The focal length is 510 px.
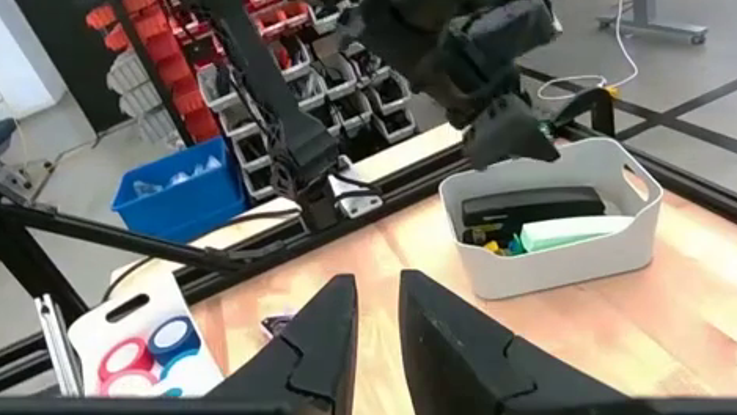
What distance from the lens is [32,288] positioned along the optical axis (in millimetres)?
597

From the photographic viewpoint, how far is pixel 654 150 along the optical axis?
2.10 meters

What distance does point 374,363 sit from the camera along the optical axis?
20.42 inches

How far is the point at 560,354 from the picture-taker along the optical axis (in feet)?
1.54

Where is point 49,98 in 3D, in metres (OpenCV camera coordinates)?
(-2.763, -0.947, 4.146)

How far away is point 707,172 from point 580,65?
1.20 meters

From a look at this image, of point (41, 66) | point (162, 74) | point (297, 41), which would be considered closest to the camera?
point (297, 41)

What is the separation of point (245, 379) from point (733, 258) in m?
0.57

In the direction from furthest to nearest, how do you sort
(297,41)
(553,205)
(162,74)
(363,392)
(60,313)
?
1. (162,74)
2. (297,41)
3. (60,313)
4. (553,205)
5. (363,392)

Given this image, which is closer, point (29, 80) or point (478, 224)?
point (478, 224)

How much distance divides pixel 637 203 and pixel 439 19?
0.30 metres

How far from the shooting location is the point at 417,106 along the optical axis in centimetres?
290.2

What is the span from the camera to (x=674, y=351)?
17.40 inches

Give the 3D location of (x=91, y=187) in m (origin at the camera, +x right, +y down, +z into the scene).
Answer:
(-1.870, -0.133, 3.274)

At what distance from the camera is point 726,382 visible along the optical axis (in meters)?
0.41

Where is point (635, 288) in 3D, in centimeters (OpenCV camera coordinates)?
(25.4, 7.7, 50.7)

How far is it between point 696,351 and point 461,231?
239mm

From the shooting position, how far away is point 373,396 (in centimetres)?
48.8

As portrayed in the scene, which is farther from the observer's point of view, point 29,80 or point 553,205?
point 29,80

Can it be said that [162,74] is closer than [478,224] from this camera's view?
No

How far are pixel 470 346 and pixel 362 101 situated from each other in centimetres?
237.2

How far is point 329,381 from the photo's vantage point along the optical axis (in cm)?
6.2

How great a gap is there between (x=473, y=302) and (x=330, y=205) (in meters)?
0.25
